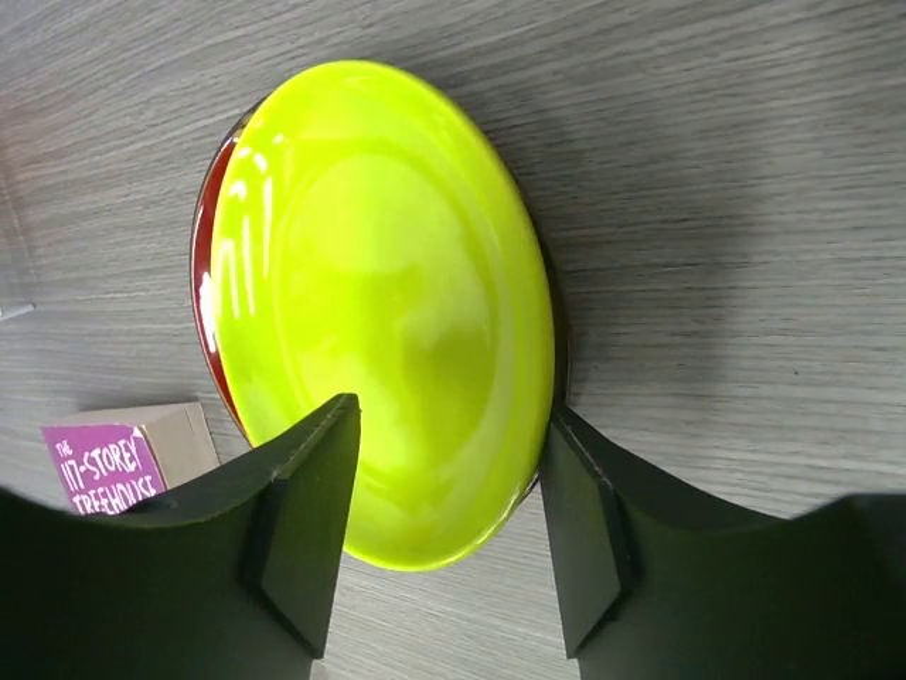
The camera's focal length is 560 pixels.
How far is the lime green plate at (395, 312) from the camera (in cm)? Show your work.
Actual size ≈ 13.8 cm
Edges: (260, 104), (504, 521)
Size in the image = √((504 - 260)² + (521 - 104)²) = 483 px
Distance = focal length · actual size / size in the image = 560 · 13.8 / 483 = 16.0 cm
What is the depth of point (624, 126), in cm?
14.3
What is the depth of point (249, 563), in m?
0.07
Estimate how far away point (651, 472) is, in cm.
9.1
